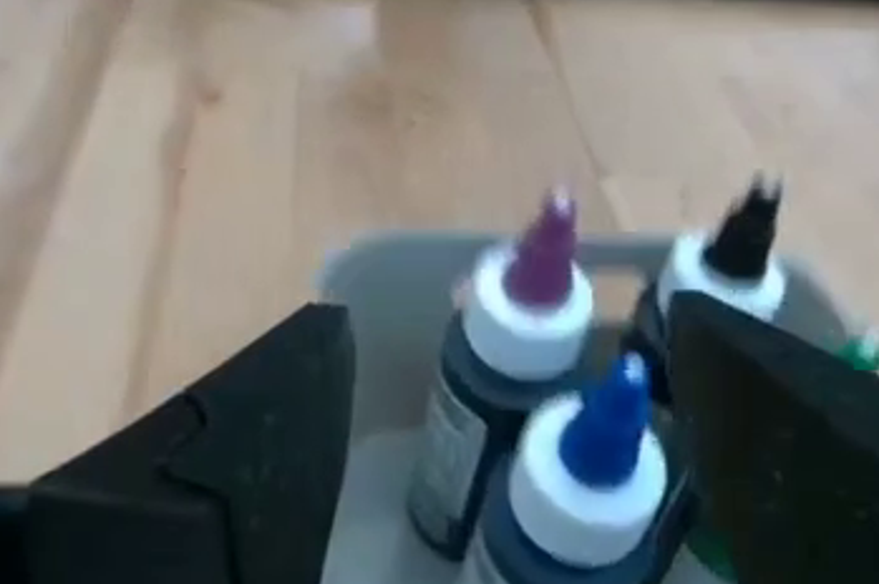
Relative to where the gripper currently aims, the blue-capped bottle at <557, 570> lies 1 cm right and 6 cm down.
In the tool frame, the up-or-down offset from the tool line to the purple-capped bottle at <517, 333> is 3 cm down.
The depth of the purple-capped bottle at <517, 333> is 17 cm.
Along the gripper's pointing direction, the blue-capped bottle at <557, 570> lies ahead of the fingertips by 2 cm.
